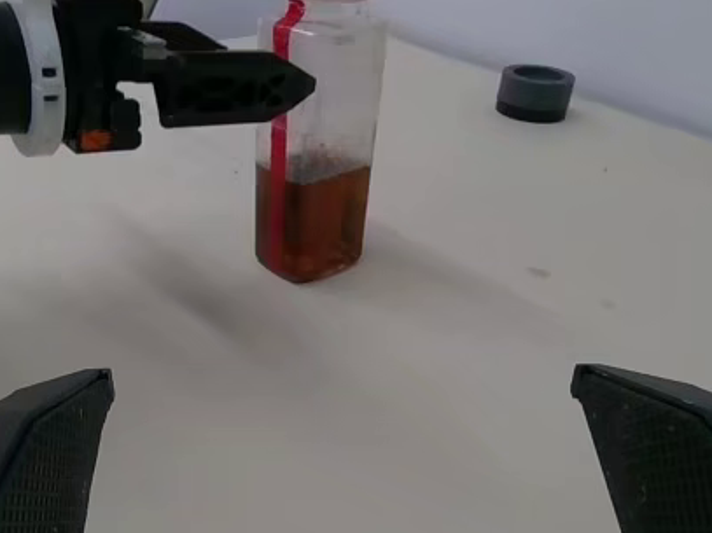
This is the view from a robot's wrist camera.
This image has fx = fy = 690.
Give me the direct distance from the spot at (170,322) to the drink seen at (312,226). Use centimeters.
8.7
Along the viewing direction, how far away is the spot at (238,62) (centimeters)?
27.5
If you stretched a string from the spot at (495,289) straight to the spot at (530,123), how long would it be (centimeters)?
29.4
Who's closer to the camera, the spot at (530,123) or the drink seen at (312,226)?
drink seen at (312,226)
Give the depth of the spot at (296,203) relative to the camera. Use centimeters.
34.5
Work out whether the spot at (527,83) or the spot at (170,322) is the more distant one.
spot at (527,83)
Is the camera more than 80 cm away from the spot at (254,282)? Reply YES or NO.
NO
